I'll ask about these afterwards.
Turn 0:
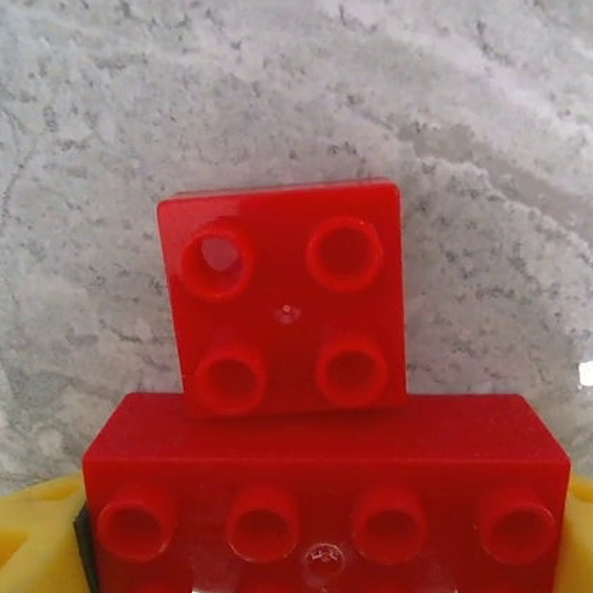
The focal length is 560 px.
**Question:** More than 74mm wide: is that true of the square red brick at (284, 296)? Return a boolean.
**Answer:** false

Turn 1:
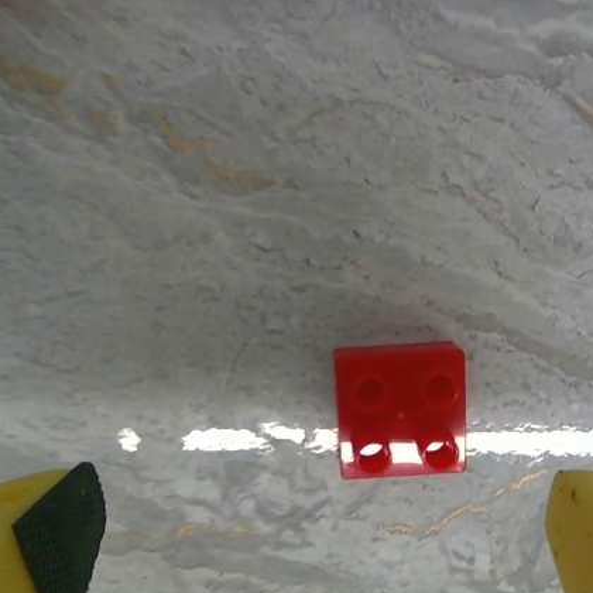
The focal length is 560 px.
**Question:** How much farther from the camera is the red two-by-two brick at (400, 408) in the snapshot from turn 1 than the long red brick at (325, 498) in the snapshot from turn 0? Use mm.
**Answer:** 61

